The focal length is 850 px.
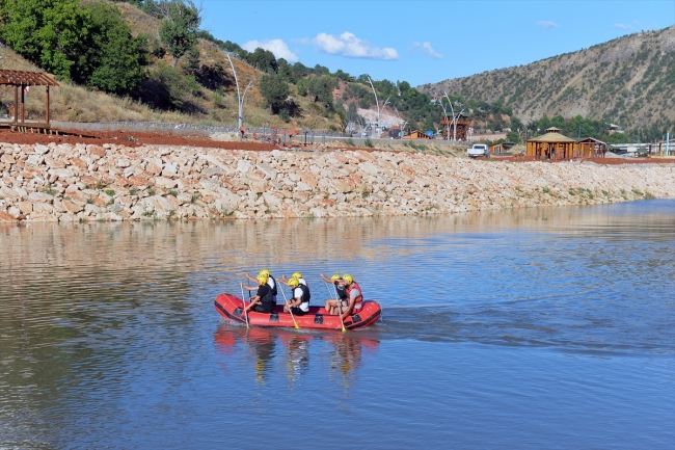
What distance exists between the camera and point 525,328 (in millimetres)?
19547

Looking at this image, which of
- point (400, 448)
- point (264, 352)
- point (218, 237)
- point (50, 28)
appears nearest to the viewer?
point (400, 448)

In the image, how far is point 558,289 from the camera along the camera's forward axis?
24.5 meters

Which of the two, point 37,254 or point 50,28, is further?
point 50,28

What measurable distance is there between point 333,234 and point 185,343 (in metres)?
19.8

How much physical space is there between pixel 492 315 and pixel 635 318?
339 cm

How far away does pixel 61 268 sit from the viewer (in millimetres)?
27156

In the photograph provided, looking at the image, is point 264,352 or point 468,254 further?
point 468,254

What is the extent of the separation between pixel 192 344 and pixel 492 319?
723cm

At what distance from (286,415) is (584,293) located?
1279 centimetres

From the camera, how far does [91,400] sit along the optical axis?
1423 centimetres

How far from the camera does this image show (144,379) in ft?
50.7

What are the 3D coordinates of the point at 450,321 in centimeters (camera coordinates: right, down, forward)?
(268, 230, 2016)

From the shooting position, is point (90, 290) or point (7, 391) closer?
point (7, 391)

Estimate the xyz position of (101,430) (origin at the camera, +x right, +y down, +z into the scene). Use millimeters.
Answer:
(-3589, 3123, 12867)

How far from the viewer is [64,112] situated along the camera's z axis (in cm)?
6750

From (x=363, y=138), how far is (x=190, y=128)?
59.5 ft

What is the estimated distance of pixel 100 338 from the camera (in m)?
18.4

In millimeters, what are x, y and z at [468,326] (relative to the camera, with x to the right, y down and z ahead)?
(3060, 2371, 19734)

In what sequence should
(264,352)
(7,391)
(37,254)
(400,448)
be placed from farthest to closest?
1. (37,254)
2. (264,352)
3. (7,391)
4. (400,448)

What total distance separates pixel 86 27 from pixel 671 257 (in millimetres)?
61982

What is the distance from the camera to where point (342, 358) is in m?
17.3

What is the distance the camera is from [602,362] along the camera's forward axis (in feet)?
55.0
